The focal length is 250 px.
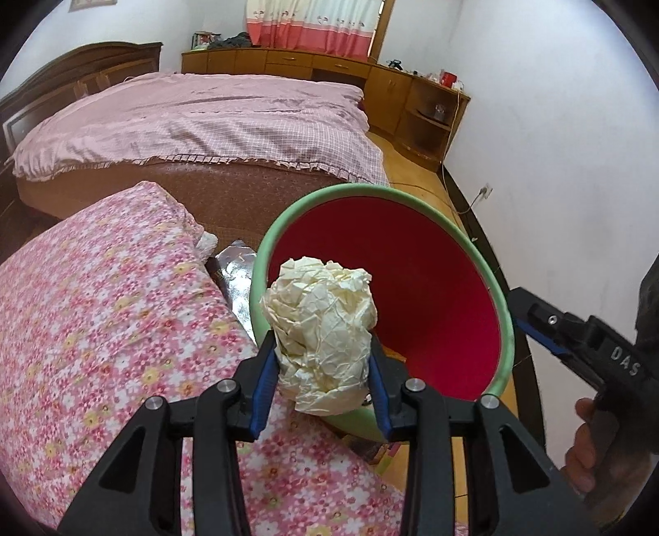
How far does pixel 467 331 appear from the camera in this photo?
0.245m

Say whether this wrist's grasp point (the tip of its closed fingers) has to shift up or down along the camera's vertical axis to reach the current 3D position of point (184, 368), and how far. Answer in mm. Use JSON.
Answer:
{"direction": "down", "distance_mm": 25}

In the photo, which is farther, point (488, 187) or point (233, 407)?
point (488, 187)

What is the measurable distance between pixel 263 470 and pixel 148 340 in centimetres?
11.1

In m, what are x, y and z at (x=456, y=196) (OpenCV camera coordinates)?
(0.958, -0.558, 1.628)

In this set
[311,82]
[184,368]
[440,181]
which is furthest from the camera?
[440,181]

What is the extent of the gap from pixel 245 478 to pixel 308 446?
0.041m

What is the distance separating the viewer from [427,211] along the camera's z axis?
0.266 metres

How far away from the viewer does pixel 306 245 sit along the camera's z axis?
0.248m

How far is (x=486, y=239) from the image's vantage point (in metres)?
1.233

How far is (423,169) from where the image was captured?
1994mm

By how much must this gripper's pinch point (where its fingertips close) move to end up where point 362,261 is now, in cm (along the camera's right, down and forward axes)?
(4.6, -4.9, 18.4)

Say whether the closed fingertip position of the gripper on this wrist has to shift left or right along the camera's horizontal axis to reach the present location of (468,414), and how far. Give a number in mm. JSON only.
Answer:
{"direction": "right", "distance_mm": 47}

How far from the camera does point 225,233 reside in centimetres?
63.9

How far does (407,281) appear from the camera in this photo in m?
0.328

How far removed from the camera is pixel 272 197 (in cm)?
57.8

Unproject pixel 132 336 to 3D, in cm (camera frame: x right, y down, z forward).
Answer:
(-13.5, 4.5, 13.5)

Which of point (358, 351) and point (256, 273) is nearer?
point (358, 351)

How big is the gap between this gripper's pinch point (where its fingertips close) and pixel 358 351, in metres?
0.037

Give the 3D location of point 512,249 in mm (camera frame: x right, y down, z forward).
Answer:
(921, -115, 1002)

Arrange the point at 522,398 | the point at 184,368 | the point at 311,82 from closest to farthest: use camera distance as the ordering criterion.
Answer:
the point at 184,368 → the point at 522,398 → the point at 311,82

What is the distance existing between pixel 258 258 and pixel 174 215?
132mm

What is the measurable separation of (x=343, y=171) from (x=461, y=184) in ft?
4.788

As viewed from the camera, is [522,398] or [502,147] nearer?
[522,398]

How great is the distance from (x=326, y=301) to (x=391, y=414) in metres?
0.049

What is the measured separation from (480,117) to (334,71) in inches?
64.54

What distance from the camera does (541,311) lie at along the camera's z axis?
0.355ft
